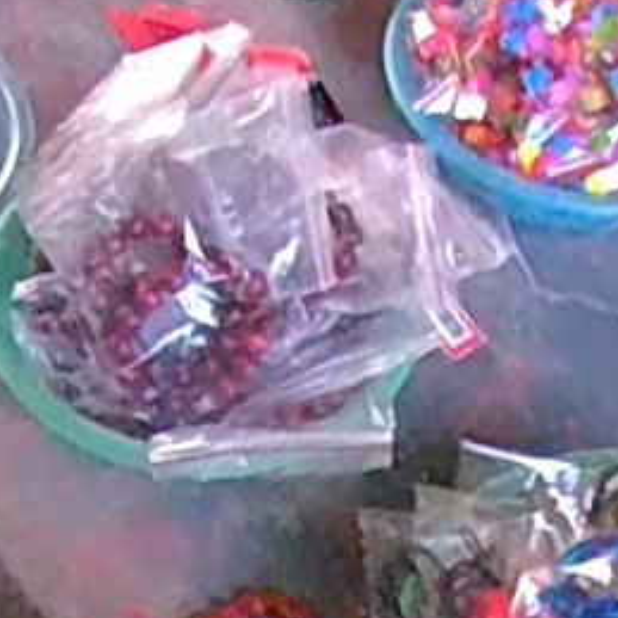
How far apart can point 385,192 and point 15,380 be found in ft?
0.744

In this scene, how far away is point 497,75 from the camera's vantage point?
849 mm

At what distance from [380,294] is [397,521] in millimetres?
121

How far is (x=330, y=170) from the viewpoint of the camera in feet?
2.435

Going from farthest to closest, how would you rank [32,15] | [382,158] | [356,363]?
[32,15]
[382,158]
[356,363]

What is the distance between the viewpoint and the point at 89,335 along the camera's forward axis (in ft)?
2.394

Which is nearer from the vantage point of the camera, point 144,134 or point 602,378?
point 144,134

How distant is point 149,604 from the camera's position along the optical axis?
2.351 feet

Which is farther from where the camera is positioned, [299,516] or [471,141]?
[471,141]

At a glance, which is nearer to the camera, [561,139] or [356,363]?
[356,363]

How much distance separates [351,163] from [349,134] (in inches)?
0.89

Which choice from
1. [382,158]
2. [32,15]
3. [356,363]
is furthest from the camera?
[32,15]

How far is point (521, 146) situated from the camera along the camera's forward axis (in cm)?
83.9

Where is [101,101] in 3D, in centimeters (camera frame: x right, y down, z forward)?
(-12.2, -12.2, 80.6)

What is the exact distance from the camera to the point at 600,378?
2.724ft

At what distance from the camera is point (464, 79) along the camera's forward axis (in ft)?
2.789

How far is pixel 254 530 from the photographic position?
0.736 metres

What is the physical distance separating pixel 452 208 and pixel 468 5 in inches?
6.60

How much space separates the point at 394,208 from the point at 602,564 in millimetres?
224

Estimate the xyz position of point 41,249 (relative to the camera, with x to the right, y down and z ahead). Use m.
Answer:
(-0.145, -0.033, 0.739)

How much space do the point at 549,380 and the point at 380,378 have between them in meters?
0.154

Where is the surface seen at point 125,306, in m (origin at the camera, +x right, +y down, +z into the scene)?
(-0.096, -0.001, 0.714)

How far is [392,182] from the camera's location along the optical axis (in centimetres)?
76.5
